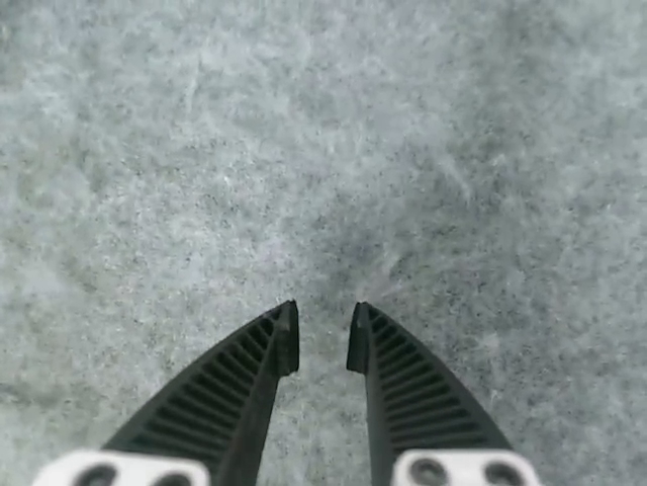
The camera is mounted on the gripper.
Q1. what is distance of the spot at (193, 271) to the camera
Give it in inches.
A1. Roughly 6.2 in.

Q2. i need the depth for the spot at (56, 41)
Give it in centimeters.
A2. Its depth is about 16.4 cm.

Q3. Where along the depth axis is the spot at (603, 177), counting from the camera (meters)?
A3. Roughly 0.156 m from the viewpoint.

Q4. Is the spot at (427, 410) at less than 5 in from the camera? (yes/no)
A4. Yes.

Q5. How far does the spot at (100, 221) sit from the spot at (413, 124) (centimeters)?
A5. Roughly 11.4 cm in a straight line.

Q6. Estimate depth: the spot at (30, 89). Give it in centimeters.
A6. Roughly 16.3 cm from the viewpoint.

